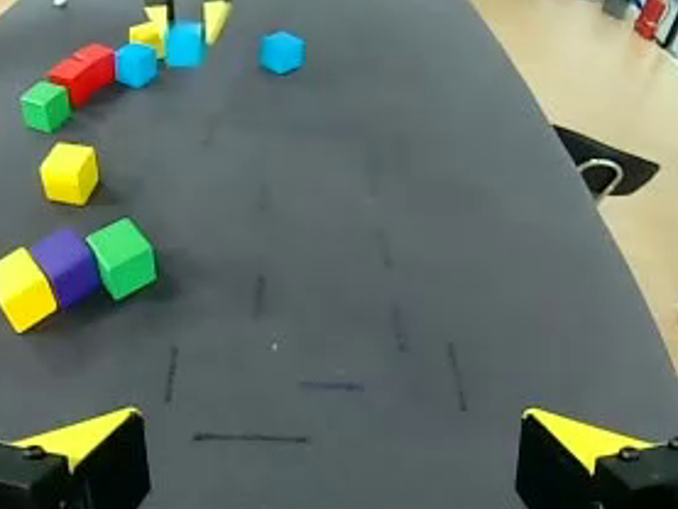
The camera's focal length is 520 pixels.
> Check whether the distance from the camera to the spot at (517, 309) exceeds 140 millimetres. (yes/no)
Yes
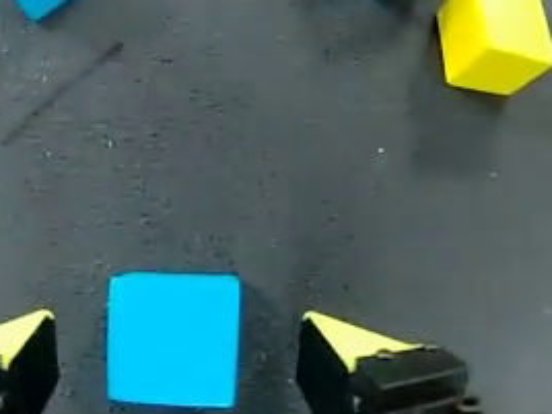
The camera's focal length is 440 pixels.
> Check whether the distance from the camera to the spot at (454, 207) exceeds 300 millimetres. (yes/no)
No
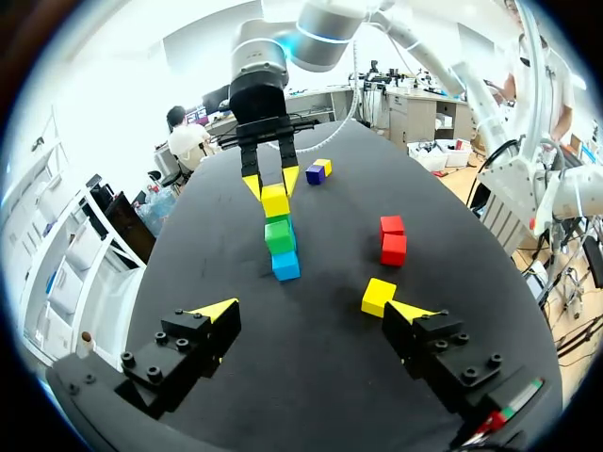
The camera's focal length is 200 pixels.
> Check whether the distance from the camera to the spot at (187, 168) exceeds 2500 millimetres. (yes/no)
No
